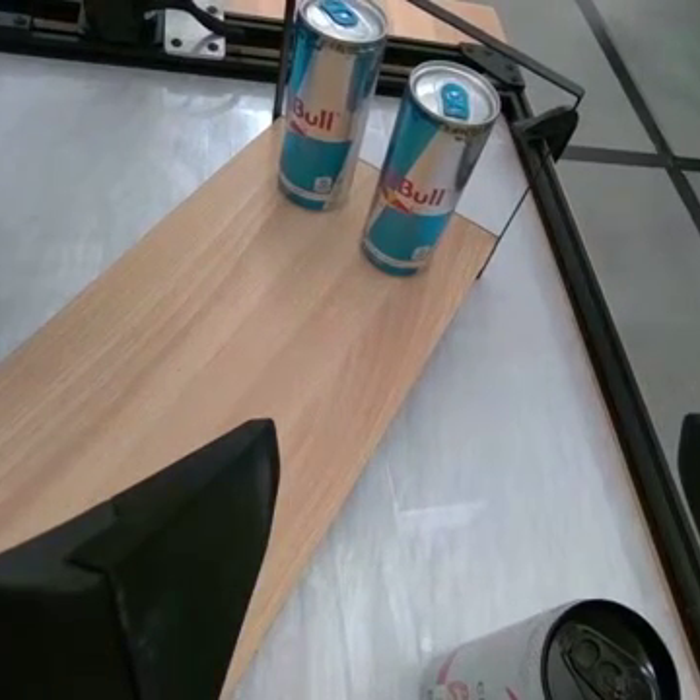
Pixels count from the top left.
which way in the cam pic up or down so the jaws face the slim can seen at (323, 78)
up
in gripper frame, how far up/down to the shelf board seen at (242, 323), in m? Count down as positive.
0.064
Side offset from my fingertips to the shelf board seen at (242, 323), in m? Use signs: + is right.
-0.115
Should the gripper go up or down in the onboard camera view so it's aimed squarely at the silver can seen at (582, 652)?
down
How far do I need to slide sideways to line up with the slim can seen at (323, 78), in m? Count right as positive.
-0.062
